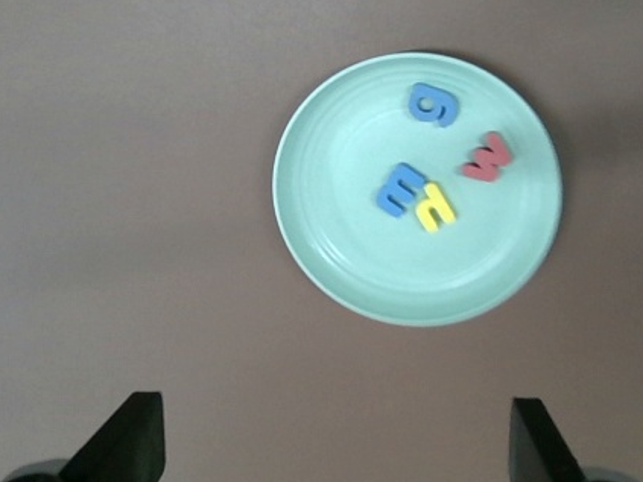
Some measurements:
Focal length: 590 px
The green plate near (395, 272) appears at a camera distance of 0.45 meters.
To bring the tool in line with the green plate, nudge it right.
